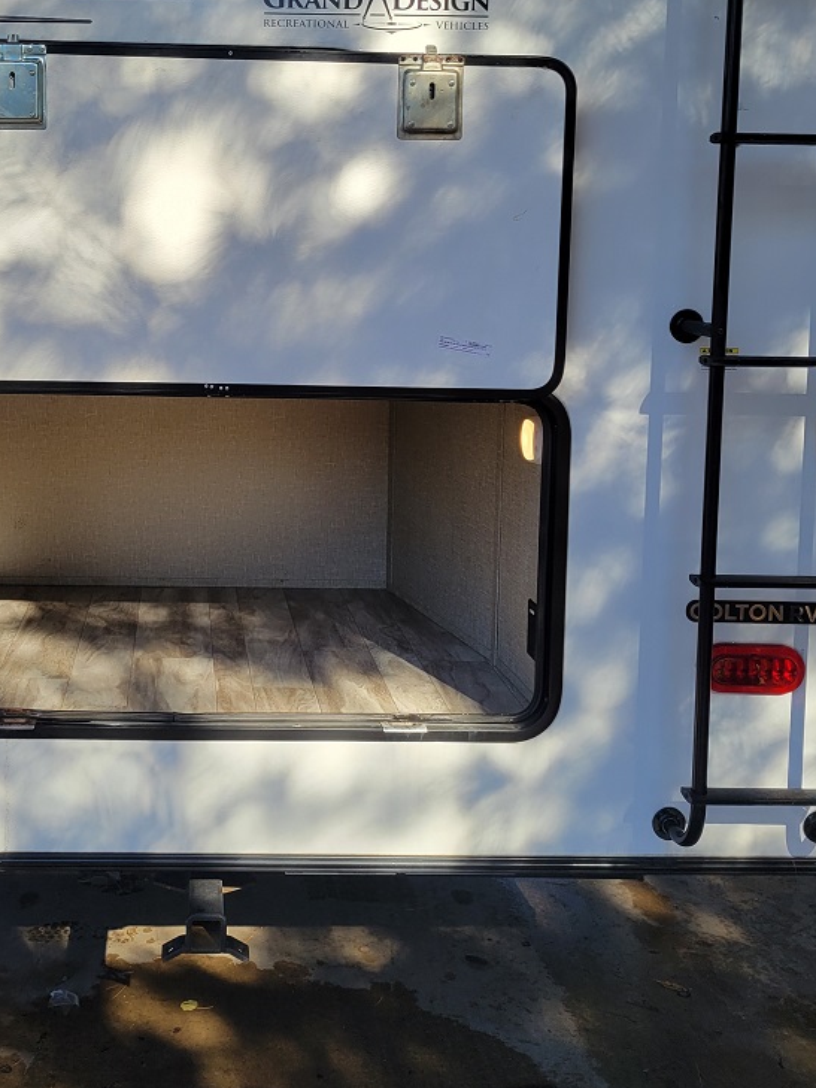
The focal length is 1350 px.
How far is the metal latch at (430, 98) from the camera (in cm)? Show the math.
Edge pixels: (430, 45), (430, 139)
Actual size ≈ 16.3 cm
Apparent size = 139 − 45 = 94 px
Depth = focal length × actual size / apparent size = 1350 × 16.3 / 94 = 234.1 cm
